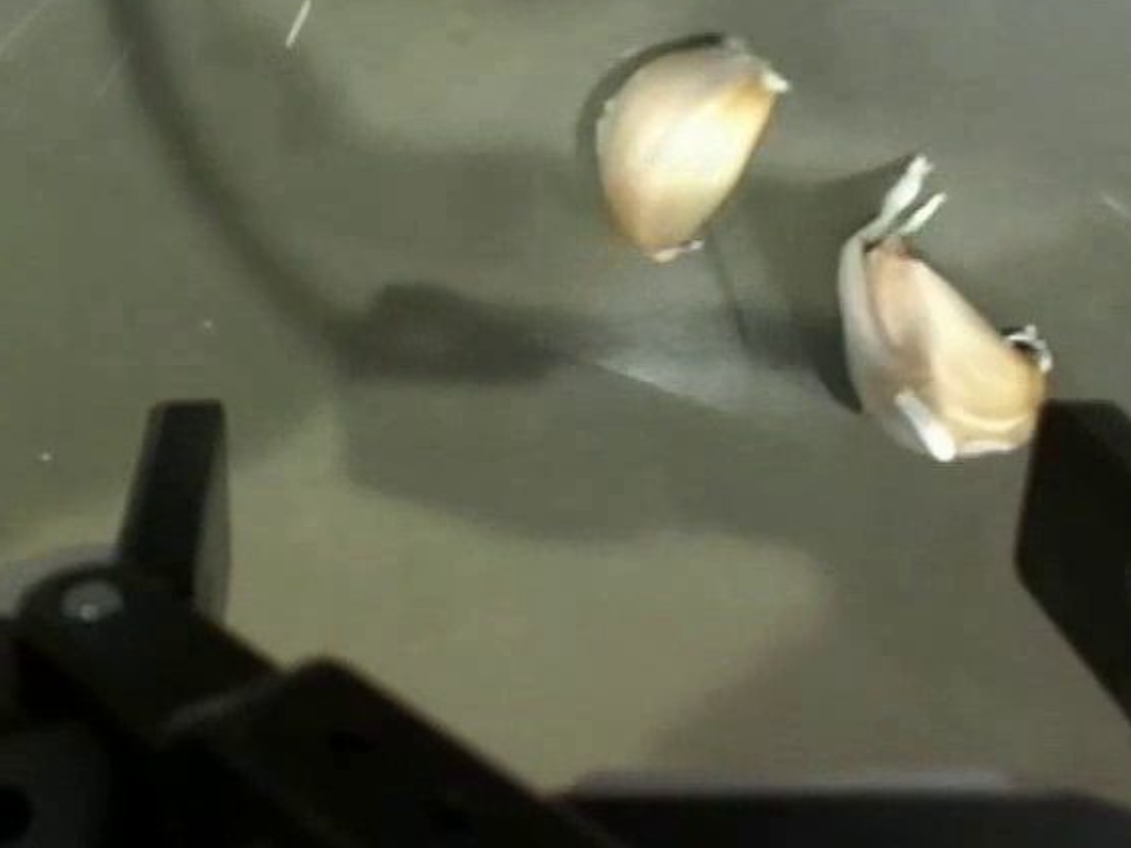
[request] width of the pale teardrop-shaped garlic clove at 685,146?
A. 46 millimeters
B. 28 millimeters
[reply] B.
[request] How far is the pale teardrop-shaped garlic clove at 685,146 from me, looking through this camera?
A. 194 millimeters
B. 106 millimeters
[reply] A.
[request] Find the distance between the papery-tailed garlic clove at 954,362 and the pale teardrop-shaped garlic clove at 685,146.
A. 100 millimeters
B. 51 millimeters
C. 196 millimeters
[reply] B.
